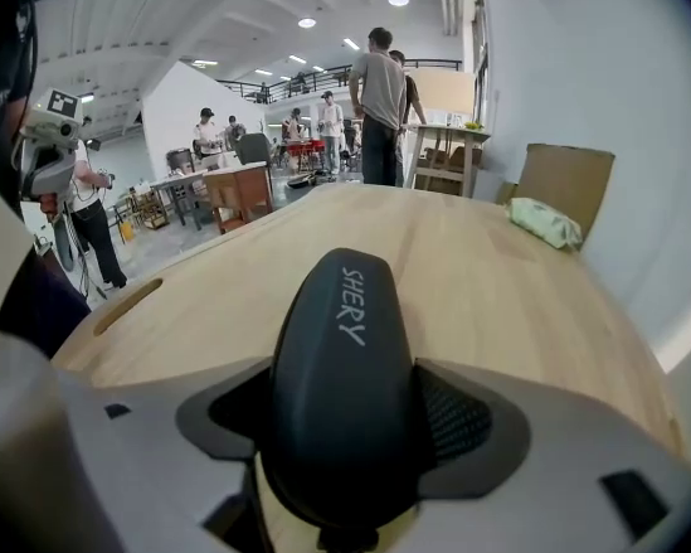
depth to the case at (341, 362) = 9.4 centimeters.
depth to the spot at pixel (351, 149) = 333.8 centimeters.
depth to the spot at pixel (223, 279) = 18.9 centimeters.
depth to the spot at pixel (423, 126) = 94.3 centimeters.
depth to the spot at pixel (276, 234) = 27.7 centimeters.
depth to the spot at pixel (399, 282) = 18.3 centimeters.
